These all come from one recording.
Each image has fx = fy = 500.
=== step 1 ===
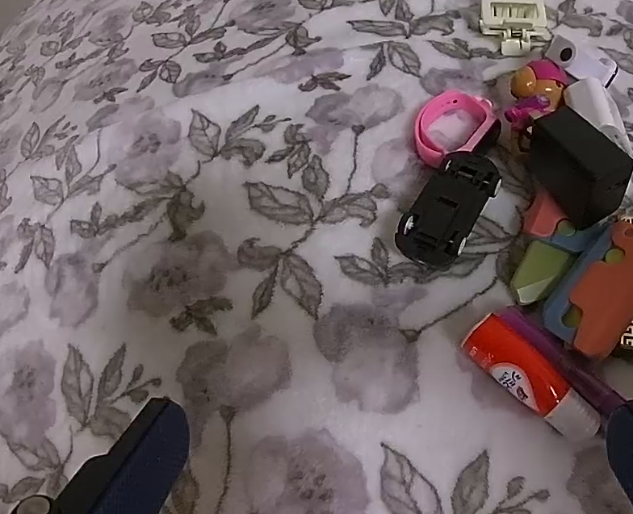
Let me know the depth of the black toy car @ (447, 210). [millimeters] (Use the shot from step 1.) Judging by eye, the black toy car @ (447, 210) is 249 mm from the camera.
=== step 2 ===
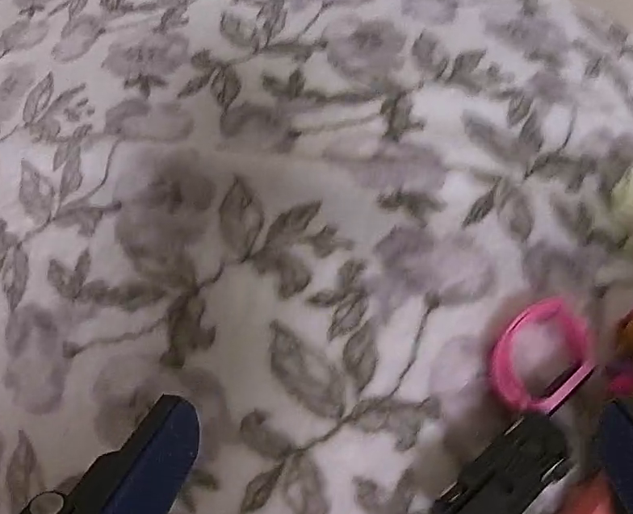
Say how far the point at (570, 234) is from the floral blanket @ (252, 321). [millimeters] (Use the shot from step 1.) distance from the point at (570, 234) to the floral blanket @ (252, 321) is roughly 176 mm
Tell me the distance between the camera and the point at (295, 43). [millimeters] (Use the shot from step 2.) The camera is separated from the point at (295, 43) by 346 mm.
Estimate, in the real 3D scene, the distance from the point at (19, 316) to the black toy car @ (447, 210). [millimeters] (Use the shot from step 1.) Straight-line distance, the point at (19, 316) to the black toy car @ (447, 210): 298 mm.
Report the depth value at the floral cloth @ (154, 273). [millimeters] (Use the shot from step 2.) The range from the camera to the floral cloth @ (154, 273) is 264 mm.
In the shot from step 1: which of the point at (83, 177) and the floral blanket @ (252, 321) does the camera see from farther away Of the point at (83, 177) and the floral blanket @ (252, 321), the one sitting further away is the point at (83, 177).
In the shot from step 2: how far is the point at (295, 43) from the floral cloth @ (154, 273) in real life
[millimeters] distance from the floral cloth @ (154, 273) to the point at (295, 43) is roughly 198 mm
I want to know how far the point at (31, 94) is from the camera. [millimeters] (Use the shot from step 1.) The depth at the point at (31, 94) is 471 mm.
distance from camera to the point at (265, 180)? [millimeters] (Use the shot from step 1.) The camera is separated from the point at (265, 180) by 320 mm.
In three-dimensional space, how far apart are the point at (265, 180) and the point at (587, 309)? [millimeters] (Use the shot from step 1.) Straight-line distance, the point at (265, 180) to the point at (587, 309): 209 mm.
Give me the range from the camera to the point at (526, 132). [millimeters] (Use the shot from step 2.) The point at (526, 132) sits 303 mm from the camera.
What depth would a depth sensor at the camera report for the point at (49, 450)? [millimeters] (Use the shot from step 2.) Along the camera's viewing axis, the point at (49, 450) is 221 mm out.
